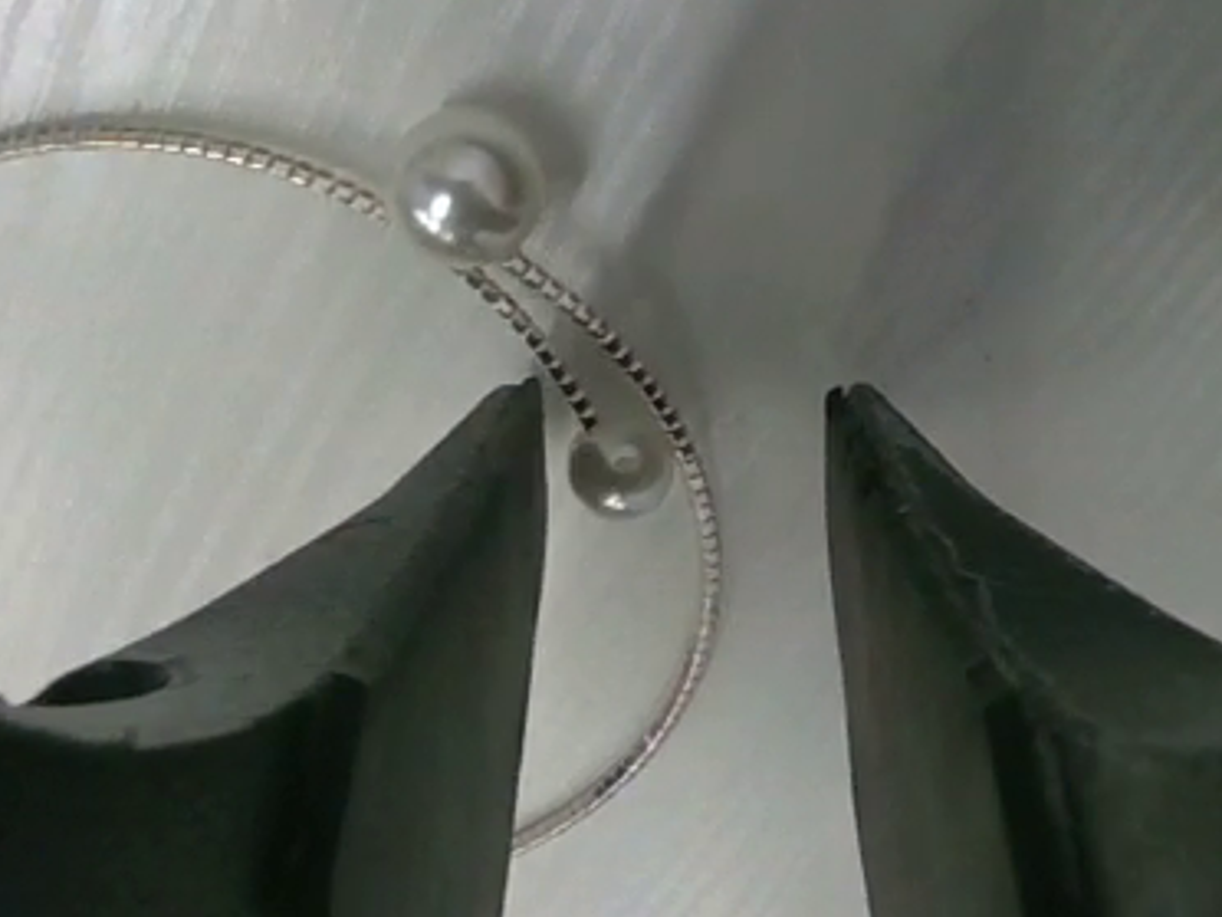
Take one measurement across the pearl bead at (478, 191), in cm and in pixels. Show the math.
Real size ≈ 1.5 cm
Endpoints: (407, 144), (533, 228)
Apparent size = sqrt((533 - 407)^2 + (228 - 144)^2) = 151 px
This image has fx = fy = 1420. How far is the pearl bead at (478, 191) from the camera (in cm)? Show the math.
Depth = focal length * real size / apparent size = 1420 * 1.5 / 151 = 14.1 cm
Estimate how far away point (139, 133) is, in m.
0.14
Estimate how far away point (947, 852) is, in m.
0.08
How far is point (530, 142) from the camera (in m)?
0.14
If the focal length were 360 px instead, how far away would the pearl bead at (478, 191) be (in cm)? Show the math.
Depth = focal length * real size / apparent size = 360 * 1.5 / 151 = 3.6 cm
